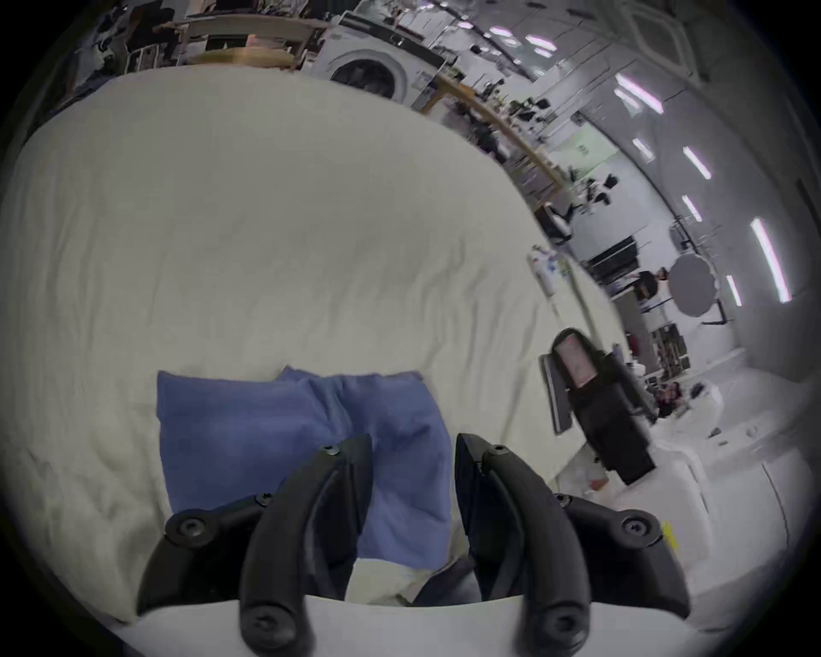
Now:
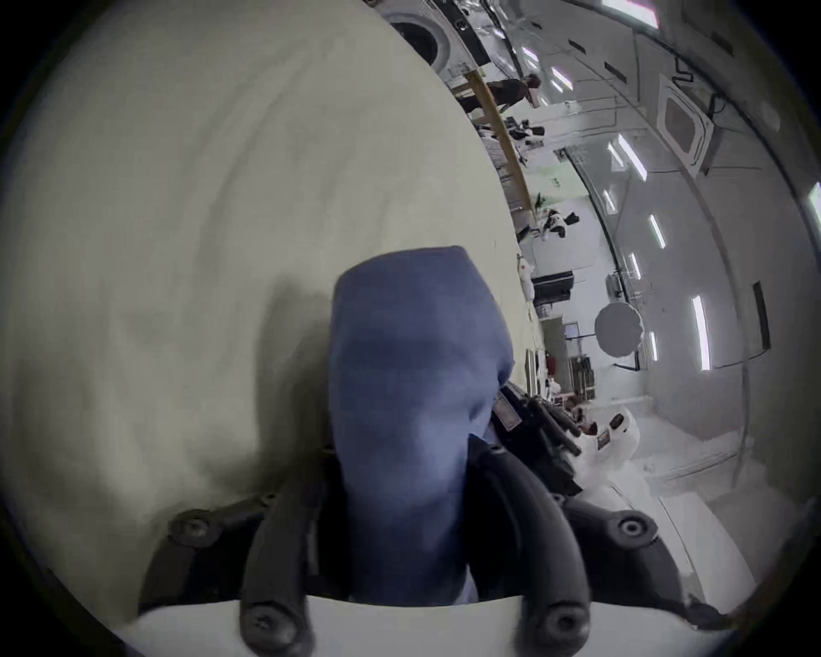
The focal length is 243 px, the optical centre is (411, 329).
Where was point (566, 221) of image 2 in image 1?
[606, 185]
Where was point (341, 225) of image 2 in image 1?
[217, 341]
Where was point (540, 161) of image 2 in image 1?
[561, 133]
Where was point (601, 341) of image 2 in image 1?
[678, 304]
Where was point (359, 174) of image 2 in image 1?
[231, 297]
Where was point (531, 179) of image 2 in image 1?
[557, 155]
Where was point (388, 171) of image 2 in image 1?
[261, 275]
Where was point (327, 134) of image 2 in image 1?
[206, 282]
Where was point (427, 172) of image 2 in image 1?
[322, 241]
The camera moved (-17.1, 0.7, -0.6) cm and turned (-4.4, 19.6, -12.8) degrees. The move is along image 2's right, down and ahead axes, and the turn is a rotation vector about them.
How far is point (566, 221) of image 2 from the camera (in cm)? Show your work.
Same point in image 1: (606, 185)
Lens distortion: too large to triangulate
Depth by eye ≈ 330.2 cm
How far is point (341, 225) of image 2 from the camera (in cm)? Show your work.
Same point in image 1: (217, 341)
Lens distortion: too large to triangulate
Depth by eye ≈ 10.4 cm
